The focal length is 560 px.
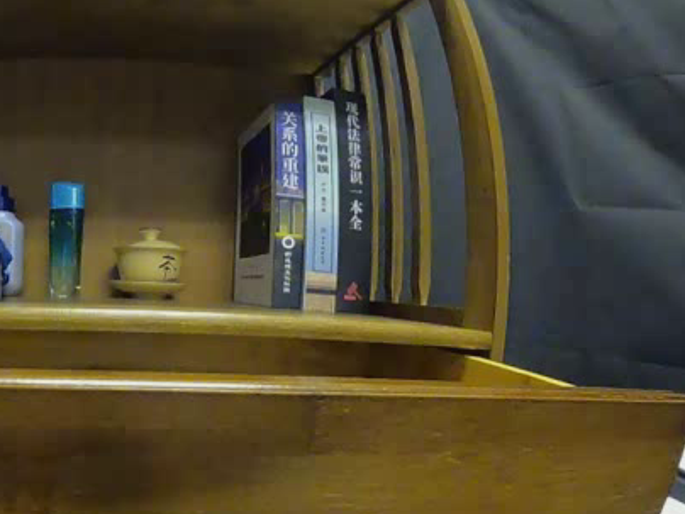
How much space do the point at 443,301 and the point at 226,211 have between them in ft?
2.619

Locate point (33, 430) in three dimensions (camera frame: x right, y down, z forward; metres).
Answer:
(-0.081, 0.051, 0.123)

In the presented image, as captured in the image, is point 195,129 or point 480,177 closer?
point 480,177

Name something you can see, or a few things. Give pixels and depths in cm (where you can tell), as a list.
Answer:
- small lidded teacup [150,263]: 58.1 cm
- wooden drawer [99,491]: 12.8 cm
- blue-capped bottle [5,224]
- countertop [99,321]: 29.3 cm

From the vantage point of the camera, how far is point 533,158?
1463mm

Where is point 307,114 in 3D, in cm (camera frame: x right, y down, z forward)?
(-2.4, -17.4, 58.1)

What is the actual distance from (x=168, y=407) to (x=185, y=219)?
578 mm

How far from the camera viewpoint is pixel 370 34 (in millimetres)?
618

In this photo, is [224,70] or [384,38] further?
[224,70]

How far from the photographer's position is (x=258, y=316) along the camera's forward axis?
13.17 inches

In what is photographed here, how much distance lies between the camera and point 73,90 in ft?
2.117

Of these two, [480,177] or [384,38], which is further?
[384,38]

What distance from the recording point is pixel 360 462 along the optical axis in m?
0.164

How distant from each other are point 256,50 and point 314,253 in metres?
0.342

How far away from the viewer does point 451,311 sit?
462 mm

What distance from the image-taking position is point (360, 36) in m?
0.637

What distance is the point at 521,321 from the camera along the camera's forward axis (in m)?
1.378

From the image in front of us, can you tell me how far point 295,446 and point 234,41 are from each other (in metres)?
0.645
